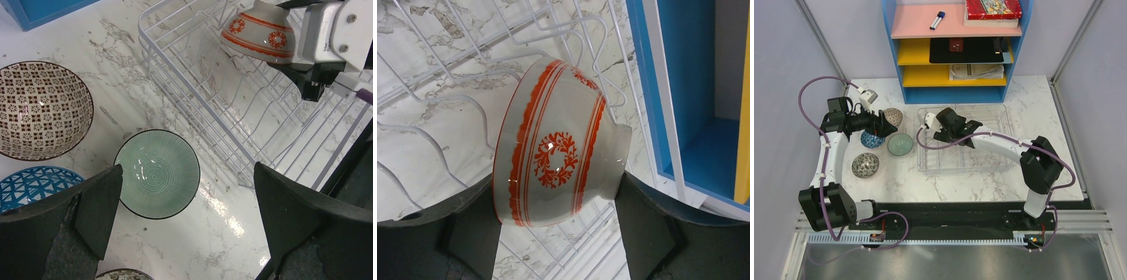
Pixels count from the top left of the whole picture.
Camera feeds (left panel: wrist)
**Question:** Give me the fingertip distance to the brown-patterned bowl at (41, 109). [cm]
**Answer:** 25.2

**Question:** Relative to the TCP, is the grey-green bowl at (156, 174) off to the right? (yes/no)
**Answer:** No.

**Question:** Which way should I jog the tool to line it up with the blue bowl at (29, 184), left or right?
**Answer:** left

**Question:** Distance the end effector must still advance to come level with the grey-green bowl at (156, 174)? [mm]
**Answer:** 94

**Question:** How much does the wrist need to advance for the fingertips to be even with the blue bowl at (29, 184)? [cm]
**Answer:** 4.9

